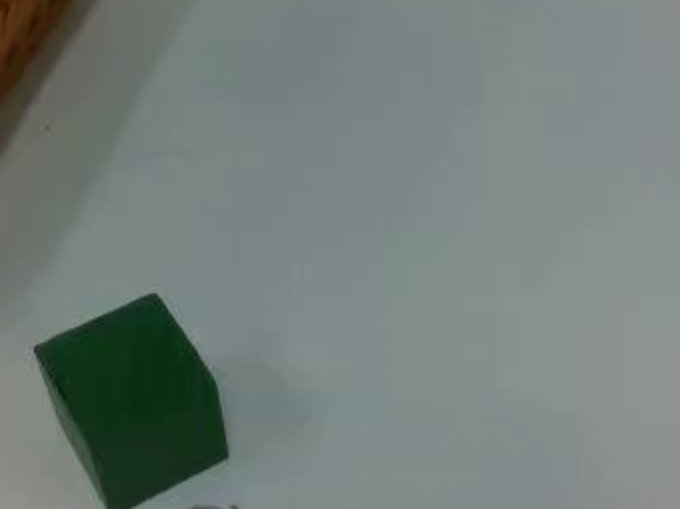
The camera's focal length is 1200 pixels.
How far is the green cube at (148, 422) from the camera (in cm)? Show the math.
Actual size: about 6.6 cm
Endpoints: (95, 319), (179, 483)
Size in the image = sqrt((179 - 95)^2 + (483 - 319)^2) = 184 px
Distance from the camera = focal length * actual size / size in the image = 1200 * 6.6 / 184 = 43.0 cm
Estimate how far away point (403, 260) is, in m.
0.503
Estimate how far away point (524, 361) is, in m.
0.468
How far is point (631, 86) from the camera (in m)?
0.566
